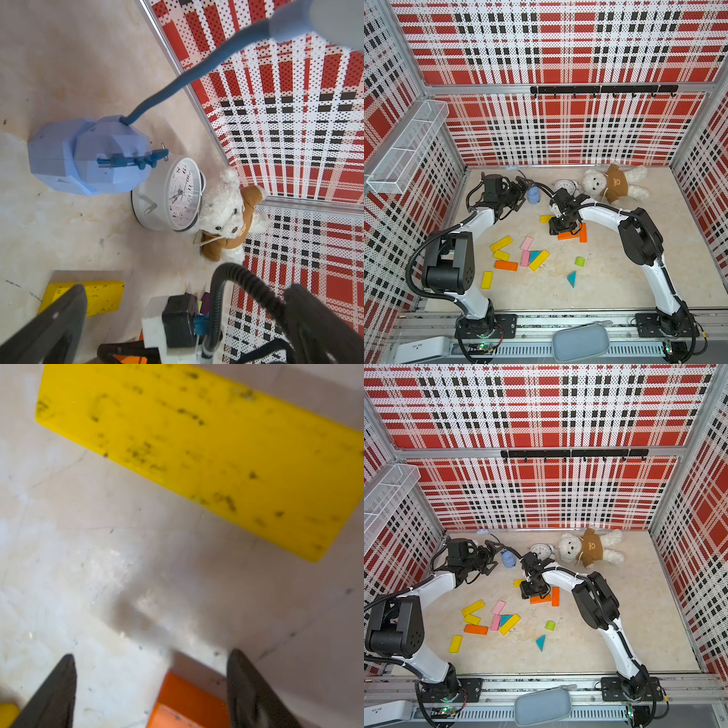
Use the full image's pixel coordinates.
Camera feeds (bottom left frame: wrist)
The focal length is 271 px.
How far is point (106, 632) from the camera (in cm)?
11.3
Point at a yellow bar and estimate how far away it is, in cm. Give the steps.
Position in the image: (211, 437)
Edge pixels: (42, 379), (356, 505)
Span in the image = √((356 − 42)² + (505 − 379)²) = 338 px
True span ≈ 9.1 cm
Depth = focal length × true span ÷ span in the image = 271 × 9.1 ÷ 338 = 7.3 cm
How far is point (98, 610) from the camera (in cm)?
11.2
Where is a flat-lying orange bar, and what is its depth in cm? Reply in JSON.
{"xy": [186, 721], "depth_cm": 9.3}
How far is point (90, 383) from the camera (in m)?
0.078
